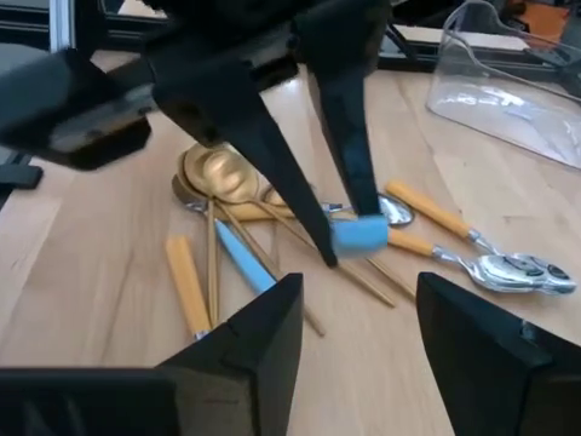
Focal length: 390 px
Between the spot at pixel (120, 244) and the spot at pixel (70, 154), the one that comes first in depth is the spot at pixel (70, 154).
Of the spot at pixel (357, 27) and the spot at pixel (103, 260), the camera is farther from the spot at pixel (103, 260).
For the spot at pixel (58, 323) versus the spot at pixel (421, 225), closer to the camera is the spot at pixel (58, 323).
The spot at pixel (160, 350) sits 10.7 inches from the camera.
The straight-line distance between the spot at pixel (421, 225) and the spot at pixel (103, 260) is 11.0 inches.
